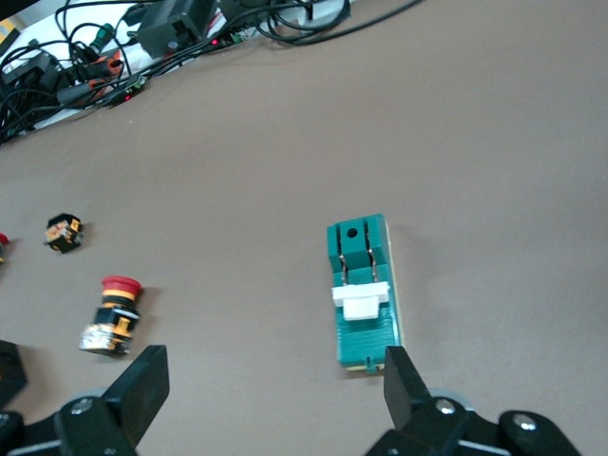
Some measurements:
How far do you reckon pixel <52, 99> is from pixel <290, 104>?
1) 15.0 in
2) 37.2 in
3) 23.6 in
3
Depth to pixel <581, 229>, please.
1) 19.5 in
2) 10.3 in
2
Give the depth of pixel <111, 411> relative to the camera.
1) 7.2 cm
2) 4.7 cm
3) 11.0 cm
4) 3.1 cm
3
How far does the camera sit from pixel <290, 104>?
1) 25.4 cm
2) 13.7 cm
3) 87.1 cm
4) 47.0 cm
4
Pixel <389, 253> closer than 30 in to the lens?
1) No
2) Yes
2
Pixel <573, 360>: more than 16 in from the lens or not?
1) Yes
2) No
2
